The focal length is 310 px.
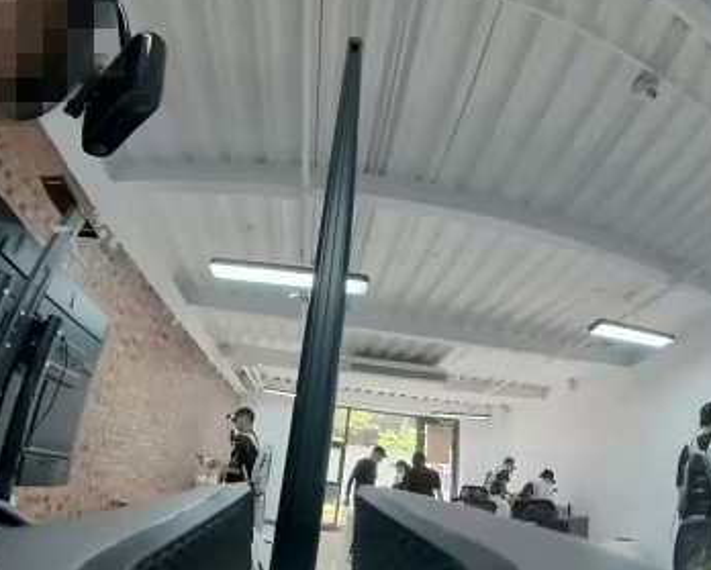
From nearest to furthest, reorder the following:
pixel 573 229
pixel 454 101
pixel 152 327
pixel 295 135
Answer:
pixel 454 101 < pixel 295 135 < pixel 573 229 < pixel 152 327

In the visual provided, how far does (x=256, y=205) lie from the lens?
75.77 inches

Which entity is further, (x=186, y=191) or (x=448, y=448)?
(x=448, y=448)

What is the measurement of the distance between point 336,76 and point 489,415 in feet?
15.056

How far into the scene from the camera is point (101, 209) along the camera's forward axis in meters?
1.391

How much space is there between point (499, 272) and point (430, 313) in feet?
2.540

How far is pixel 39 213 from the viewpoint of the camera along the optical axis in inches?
38.06

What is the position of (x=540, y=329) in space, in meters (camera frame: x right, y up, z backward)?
(1.862, -0.395, -2.897)

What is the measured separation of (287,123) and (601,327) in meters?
2.506

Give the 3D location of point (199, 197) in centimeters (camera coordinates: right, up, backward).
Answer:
(-99.6, 60.2, -185.9)

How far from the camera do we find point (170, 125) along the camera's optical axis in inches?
56.65

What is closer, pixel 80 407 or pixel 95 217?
pixel 80 407

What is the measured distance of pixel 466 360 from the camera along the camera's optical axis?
3.588 meters

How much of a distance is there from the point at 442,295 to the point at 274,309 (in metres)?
1.477

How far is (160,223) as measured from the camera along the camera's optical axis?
2.018 metres

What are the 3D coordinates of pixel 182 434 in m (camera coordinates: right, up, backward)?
(-1.654, -1.404, -2.443)

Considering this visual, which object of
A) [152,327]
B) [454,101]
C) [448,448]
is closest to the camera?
[454,101]

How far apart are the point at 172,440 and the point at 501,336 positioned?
10.936 feet

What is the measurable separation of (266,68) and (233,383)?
3.388 meters

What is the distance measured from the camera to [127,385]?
1.701m

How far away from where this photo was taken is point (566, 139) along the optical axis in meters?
1.384

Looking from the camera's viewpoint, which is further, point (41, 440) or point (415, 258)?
point (415, 258)

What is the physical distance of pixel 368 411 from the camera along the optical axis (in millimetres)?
4103
